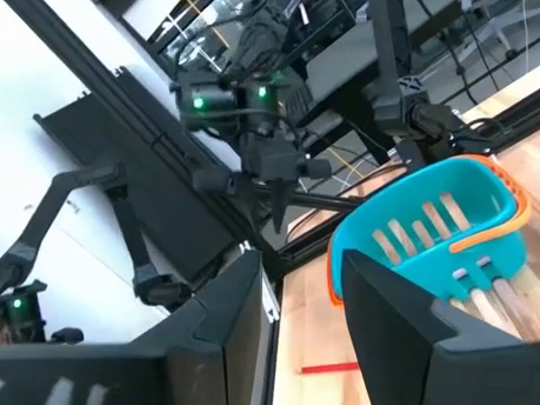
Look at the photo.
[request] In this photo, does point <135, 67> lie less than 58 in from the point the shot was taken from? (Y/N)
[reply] N.
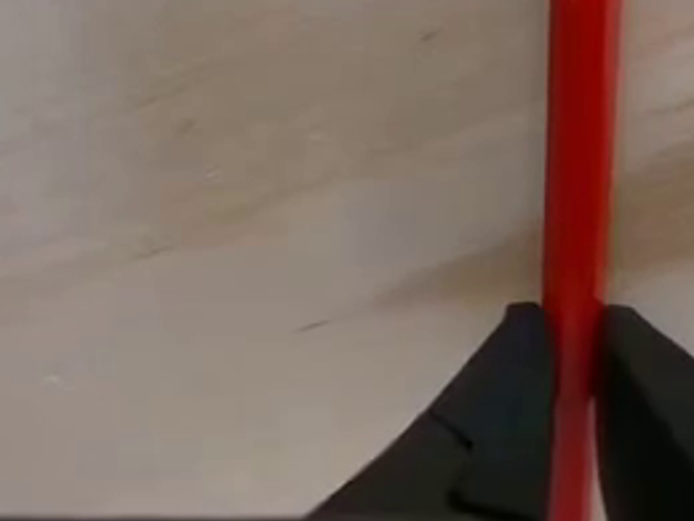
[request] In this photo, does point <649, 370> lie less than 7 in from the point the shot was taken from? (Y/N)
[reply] Y.
